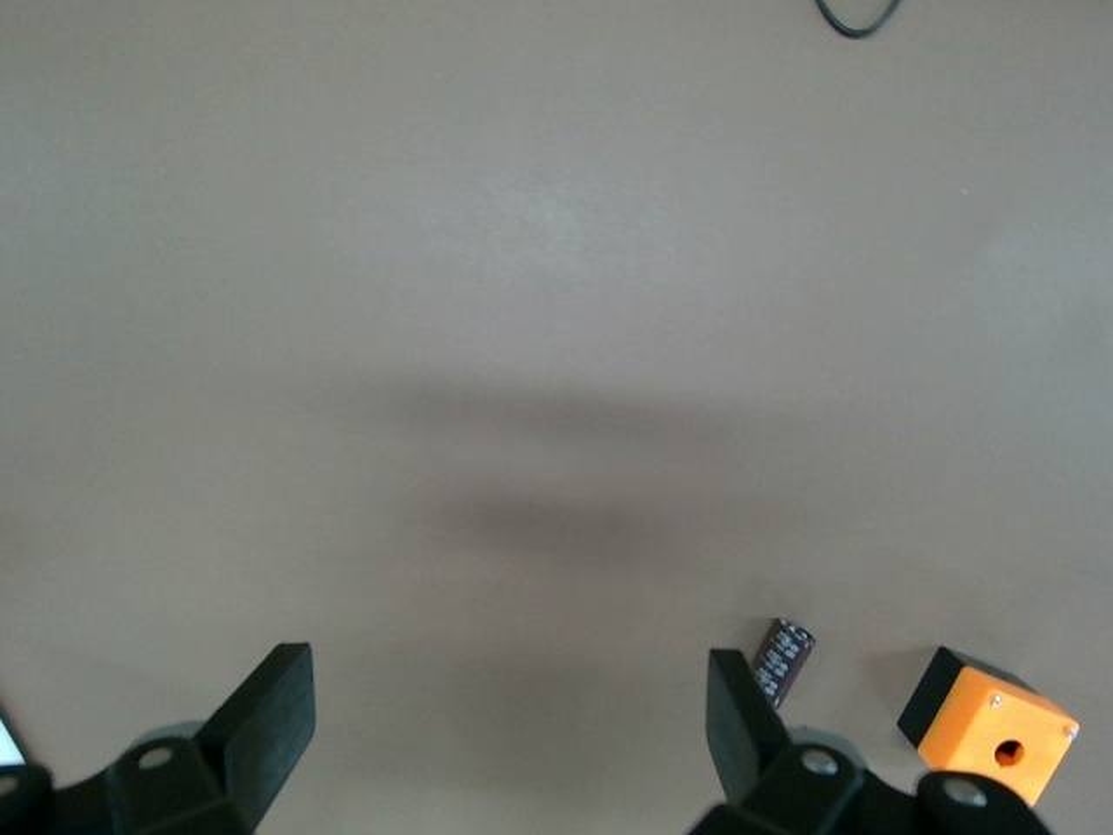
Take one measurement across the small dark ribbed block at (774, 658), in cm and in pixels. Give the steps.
True span: about 3.3 cm
Edge pixels: (757, 649), (798, 672)
Apparent span = sqrt((798 - 757)^2 + (672 - 649)^2) = 47 px
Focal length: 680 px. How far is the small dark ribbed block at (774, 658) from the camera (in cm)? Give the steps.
Distance = focal length * true span / apparent span = 680 * 3.3 / 47 = 47.7 cm
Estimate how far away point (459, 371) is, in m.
0.484
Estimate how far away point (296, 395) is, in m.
0.487
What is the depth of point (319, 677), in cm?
52.4
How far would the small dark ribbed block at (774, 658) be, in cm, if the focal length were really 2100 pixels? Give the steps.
Distance = focal length * true span / apparent span = 2100 * 3.3 / 47 = 147.4 cm
